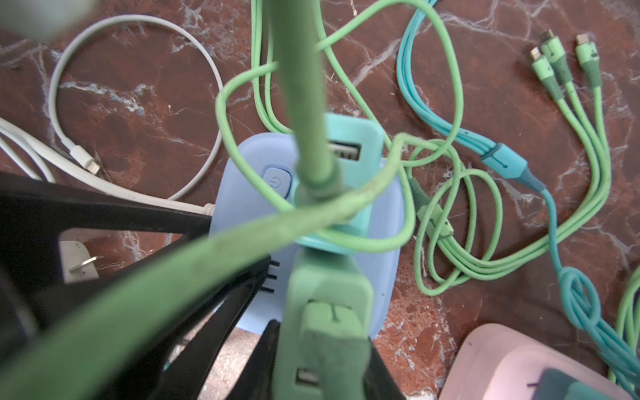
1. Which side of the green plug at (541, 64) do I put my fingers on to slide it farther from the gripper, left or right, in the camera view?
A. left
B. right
A
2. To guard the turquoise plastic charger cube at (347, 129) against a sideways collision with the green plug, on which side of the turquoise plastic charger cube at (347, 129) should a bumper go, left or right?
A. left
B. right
B
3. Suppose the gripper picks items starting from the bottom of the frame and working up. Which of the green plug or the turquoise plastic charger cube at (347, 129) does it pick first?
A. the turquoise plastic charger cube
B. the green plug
A
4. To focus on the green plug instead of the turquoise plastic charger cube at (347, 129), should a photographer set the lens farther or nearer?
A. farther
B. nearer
A
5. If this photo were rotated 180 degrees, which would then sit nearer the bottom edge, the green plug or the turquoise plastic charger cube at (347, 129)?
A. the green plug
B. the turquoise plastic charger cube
A
